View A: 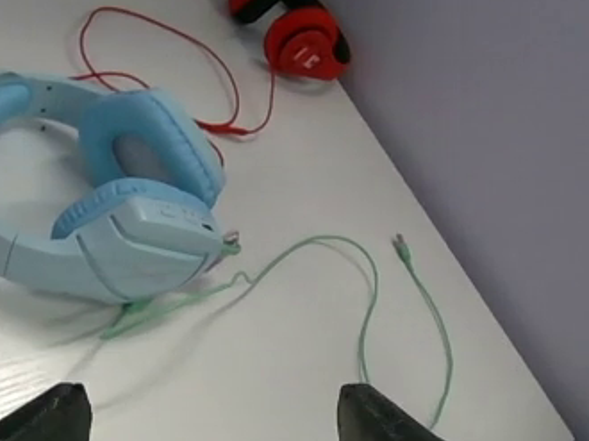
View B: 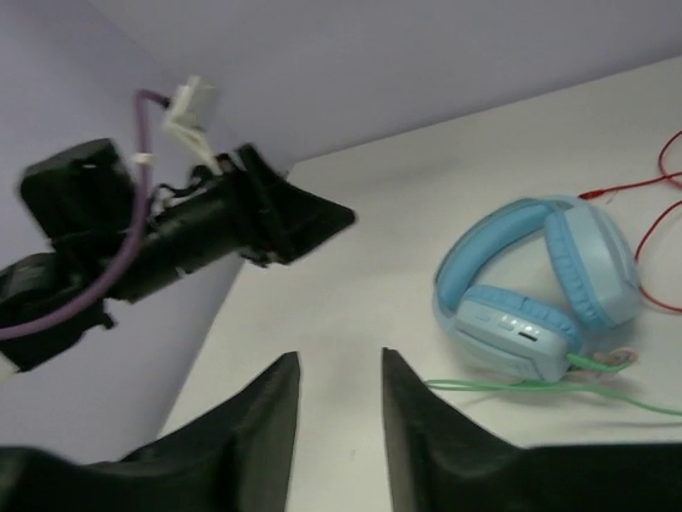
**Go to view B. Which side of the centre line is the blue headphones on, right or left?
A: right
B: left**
A

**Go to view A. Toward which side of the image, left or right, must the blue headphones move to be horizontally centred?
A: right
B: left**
A

